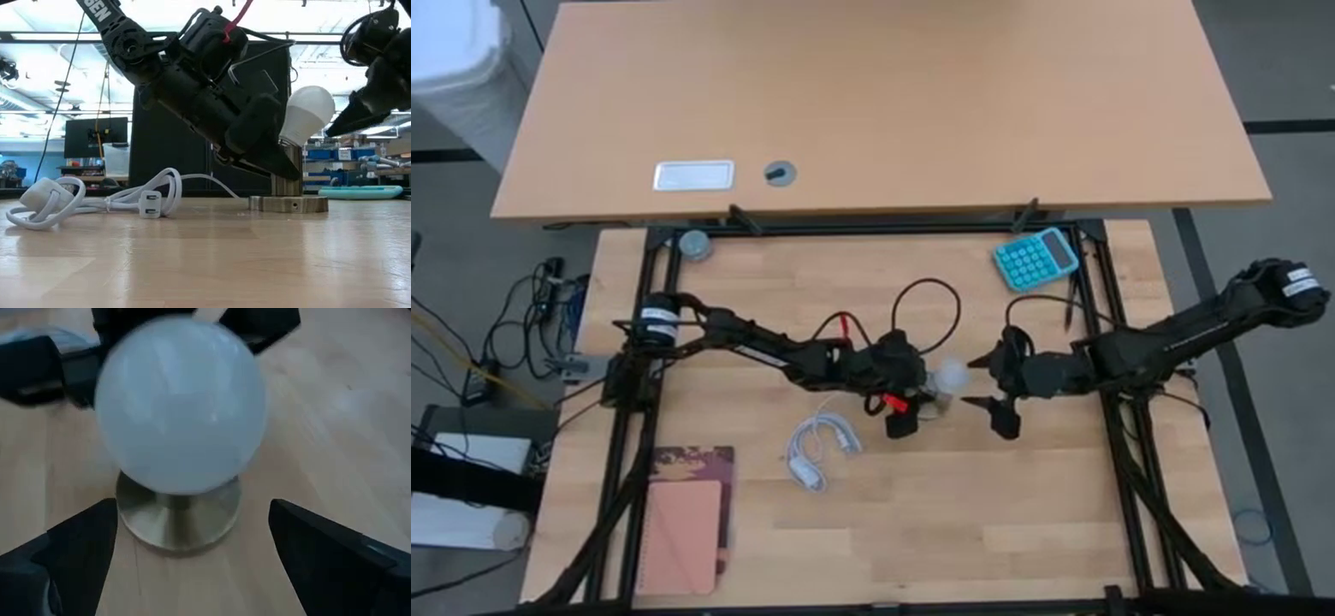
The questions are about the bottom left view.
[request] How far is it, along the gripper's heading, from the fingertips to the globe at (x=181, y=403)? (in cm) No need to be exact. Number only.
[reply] 2
